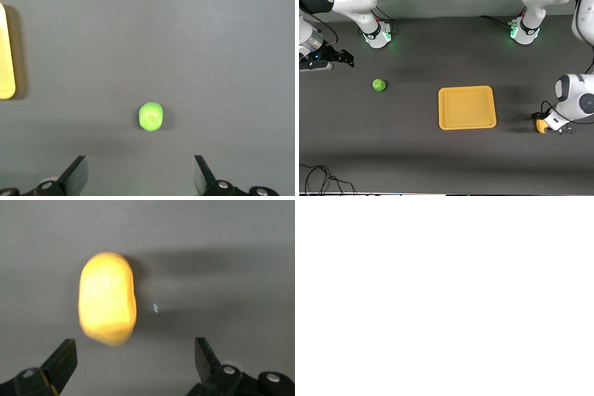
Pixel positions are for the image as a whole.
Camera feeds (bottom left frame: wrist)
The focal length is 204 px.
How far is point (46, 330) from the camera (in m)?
0.246
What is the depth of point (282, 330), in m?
0.243
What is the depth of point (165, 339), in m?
0.247
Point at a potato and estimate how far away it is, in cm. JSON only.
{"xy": [106, 298], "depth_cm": 18.6}
